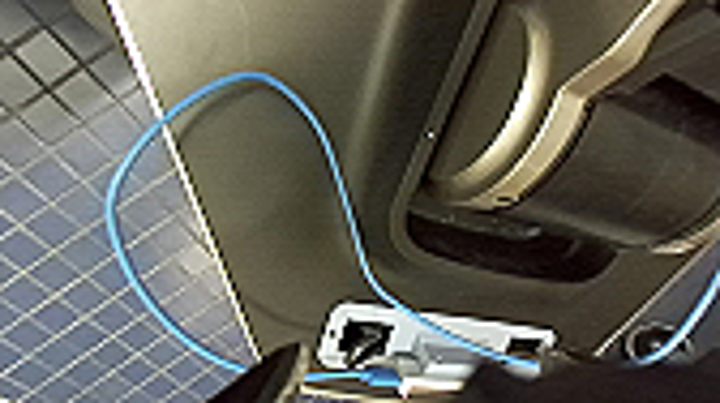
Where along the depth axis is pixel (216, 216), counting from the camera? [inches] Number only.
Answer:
9.1
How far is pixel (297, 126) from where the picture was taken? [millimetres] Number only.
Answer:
228
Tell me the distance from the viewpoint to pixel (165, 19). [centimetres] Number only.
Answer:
19.3
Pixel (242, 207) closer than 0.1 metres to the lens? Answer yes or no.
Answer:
no
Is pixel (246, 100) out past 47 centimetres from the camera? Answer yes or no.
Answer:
no
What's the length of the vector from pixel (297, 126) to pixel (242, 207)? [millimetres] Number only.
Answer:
60
